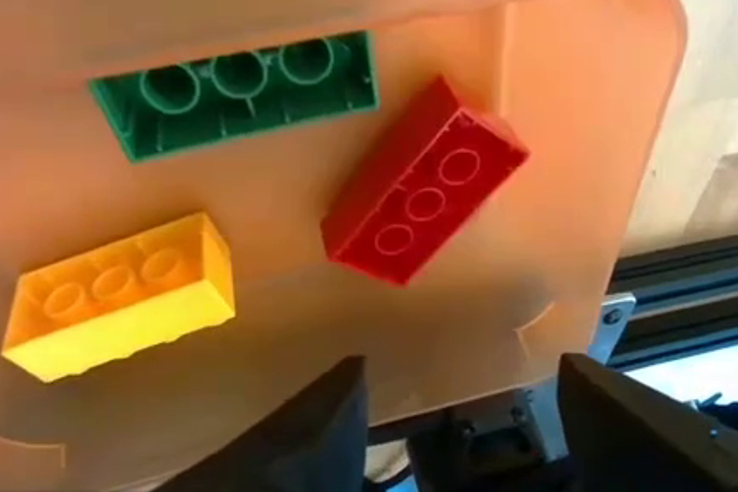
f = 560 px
the green block horizontal side vs hand ... left
horizontal and vertical TCP correction for the yellow square brick ... 87 millimetres left; 1 millimetre up
the orange bin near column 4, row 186 position wrt fingertips ... 123 millimetres left; 31 millimetres up; 58 millimetres forward
jaw tips to the yellow square brick forward along the gripper's axis ... 54 millimetres
depth reading for the green block ... 138 millimetres
